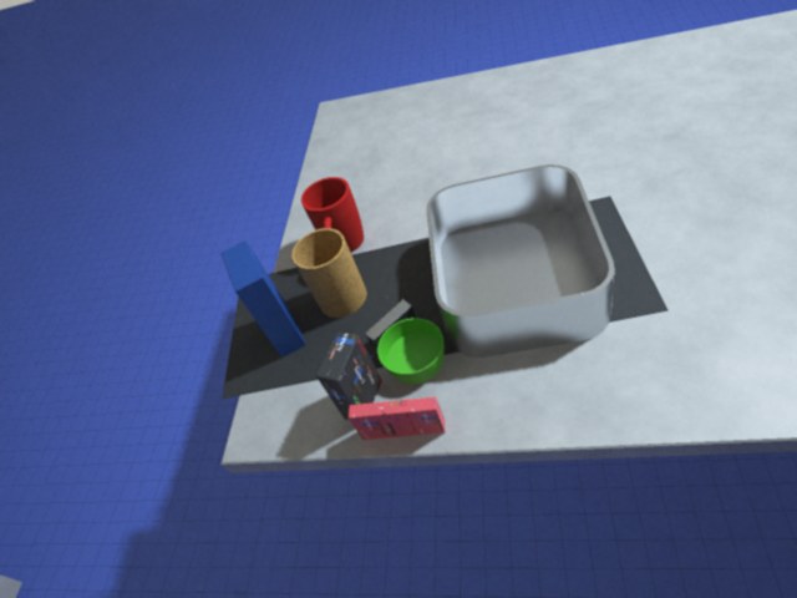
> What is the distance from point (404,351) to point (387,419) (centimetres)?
11.4
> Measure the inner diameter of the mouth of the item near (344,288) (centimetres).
6.5
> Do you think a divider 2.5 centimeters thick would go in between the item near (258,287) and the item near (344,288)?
Yes
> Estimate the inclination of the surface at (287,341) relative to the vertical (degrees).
0
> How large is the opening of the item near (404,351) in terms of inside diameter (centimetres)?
7.6
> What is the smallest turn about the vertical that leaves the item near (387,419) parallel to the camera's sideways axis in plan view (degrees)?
1
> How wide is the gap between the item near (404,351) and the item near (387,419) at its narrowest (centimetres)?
4.5
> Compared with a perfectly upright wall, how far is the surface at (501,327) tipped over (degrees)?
0
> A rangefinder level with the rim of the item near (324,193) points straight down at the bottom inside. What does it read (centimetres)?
9.3
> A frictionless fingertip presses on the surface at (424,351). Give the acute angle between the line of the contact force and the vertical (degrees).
0
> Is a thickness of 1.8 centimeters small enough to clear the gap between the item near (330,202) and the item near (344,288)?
No
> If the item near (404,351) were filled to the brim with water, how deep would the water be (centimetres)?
2.4
